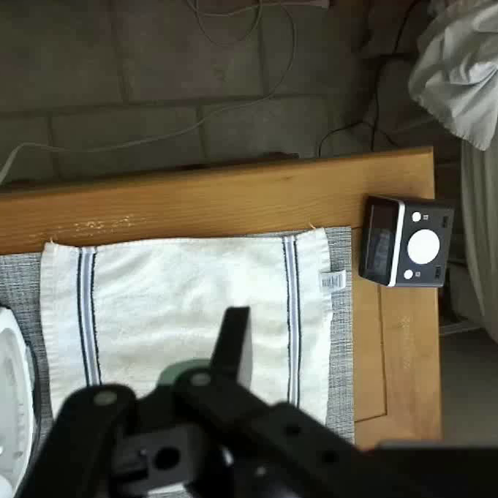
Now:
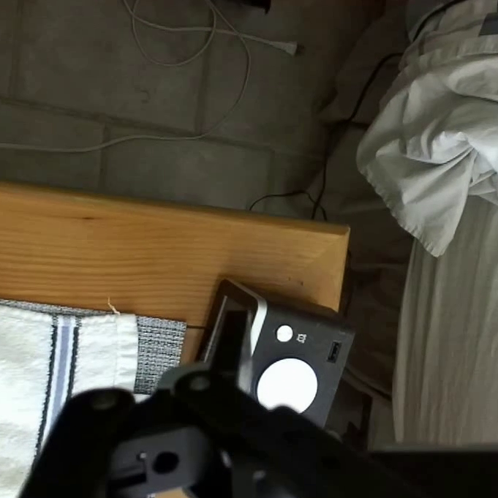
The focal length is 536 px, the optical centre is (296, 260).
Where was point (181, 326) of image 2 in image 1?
[349, 229]
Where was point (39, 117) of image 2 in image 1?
[147, 113]
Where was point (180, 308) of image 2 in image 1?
[346, 219]
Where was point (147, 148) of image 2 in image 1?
[231, 117]
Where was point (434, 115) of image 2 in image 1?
[466, 50]
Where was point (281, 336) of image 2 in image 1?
[414, 219]
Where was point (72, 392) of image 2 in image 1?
[299, 278]
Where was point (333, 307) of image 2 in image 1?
[432, 197]
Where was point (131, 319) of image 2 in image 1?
[322, 230]
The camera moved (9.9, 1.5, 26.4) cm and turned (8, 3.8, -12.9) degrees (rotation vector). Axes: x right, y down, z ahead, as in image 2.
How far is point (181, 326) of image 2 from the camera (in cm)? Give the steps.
In image 1: (349, 229)
Lens distortion: small
Corrected for the turn = (349, 229) rotated by (-8, -3.8, 12.9) degrees = (311, 312)
Shift in x = 311 - 181 = 130 px
Pixels from centre = 311 - 296 = 15 px
Depth = (focal length × move right - pixels from centre × move ahead) / shift = (536 × 9.9 - 15 × 26.4) / 130 = (5306.4 - 396) / 130 = 4910.4 / 130 = 37.8 cm
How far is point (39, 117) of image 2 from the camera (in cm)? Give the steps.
In image 1: (147, 113)
Lens distortion: small
Corrected for the turn = (147, 113) rotated by (-8, -3.8, 12.9) degrees = (142, 156)
Shift in x = 142 - 39 = 103 px
Pixels from centre = 142 - 296 = -154 px
Depth = (focal length × move right - pixels from centre × move ahead) / shift = (536 × 9.9 - (-154) × 26.4) / 103 = (5306.4 - (-4065.6)) / 103 = 9372 / 103 = 91.0 cm
